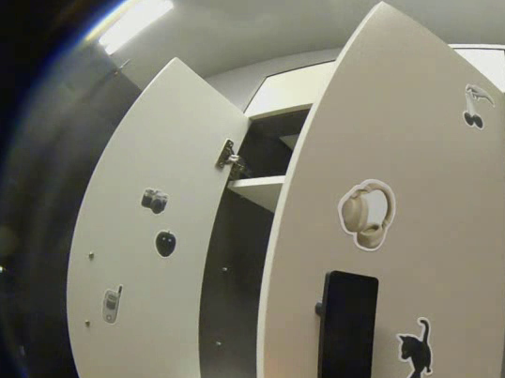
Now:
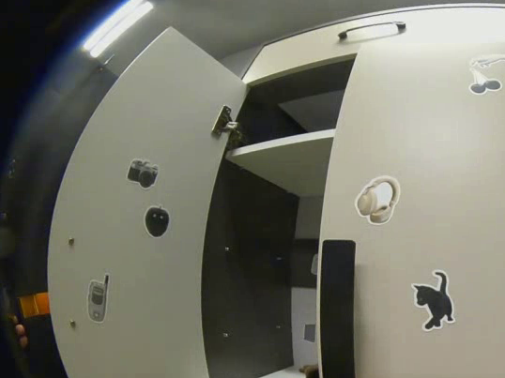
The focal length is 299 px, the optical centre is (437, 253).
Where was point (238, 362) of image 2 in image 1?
[228, 367]
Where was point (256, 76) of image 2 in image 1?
[257, 111]
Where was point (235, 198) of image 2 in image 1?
[234, 224]
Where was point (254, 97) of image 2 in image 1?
[256, 129]
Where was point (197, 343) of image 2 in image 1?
[193, 348]
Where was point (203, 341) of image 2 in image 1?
[198, 347]
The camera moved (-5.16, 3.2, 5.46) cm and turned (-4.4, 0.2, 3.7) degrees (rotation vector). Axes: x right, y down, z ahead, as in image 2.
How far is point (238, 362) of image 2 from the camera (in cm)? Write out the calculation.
In image 1: (228, 367)
Lens distortion: too large to triangulate
Depth: about 41.6 cm
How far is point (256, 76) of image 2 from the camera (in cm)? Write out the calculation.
In image 1: (257, 111)
Lens distortion: too large to triangulate
Depth: about 37.0 cm
